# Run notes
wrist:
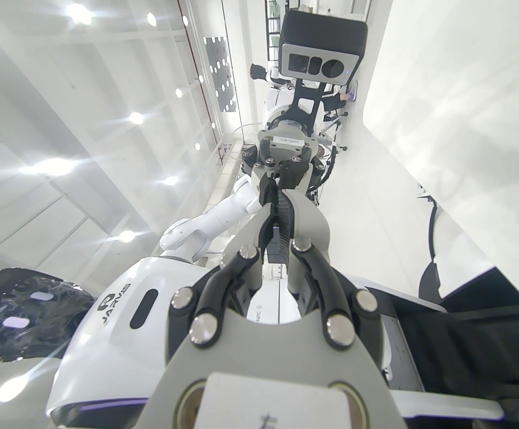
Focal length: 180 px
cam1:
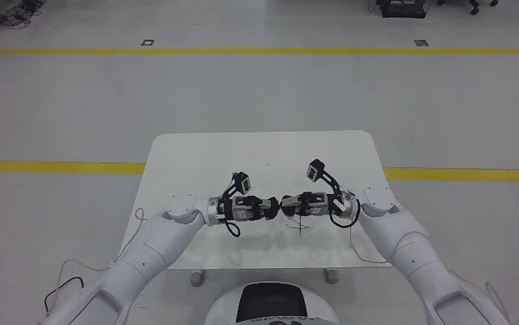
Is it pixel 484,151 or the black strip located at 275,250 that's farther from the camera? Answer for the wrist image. pixel 484,151
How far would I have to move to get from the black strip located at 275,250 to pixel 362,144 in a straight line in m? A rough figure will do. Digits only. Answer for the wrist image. 2.3
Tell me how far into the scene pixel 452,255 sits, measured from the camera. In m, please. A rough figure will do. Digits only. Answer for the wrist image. 0.6
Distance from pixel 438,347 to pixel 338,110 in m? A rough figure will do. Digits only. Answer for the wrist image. 3.0
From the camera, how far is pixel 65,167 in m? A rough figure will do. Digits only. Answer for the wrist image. 3.5
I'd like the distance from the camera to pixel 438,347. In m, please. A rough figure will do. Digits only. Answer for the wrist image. 0.5
